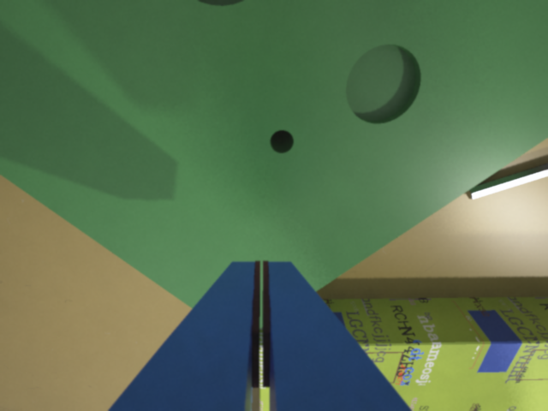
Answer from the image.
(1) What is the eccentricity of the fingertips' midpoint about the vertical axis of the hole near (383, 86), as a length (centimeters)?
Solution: 7
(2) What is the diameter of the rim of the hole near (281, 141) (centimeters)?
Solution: 1
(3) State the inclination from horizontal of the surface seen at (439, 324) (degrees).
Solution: 90
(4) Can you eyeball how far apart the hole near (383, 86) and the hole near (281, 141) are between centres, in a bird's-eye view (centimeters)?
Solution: 4
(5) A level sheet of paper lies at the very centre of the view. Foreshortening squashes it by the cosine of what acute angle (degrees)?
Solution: 28
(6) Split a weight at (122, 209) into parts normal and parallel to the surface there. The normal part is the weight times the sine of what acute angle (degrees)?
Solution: 90
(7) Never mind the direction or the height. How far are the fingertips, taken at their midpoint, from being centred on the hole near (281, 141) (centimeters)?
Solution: 4
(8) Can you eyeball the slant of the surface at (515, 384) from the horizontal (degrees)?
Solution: 0
